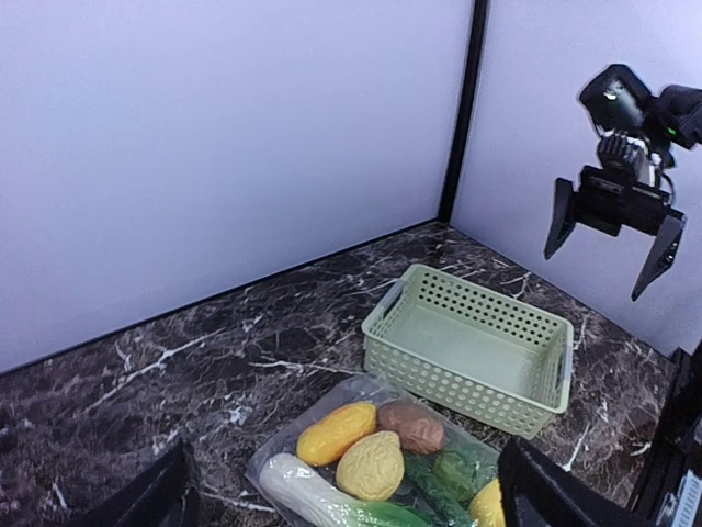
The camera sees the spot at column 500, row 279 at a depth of 30.5 in.
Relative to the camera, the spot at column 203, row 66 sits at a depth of 18.7 in.
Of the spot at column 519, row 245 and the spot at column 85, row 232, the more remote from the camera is the spot at column 519, row 245.
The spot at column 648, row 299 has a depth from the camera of 25.2 in.
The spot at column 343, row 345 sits 23.0 in from the camera.
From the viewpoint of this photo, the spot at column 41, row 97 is 13.6 in away.
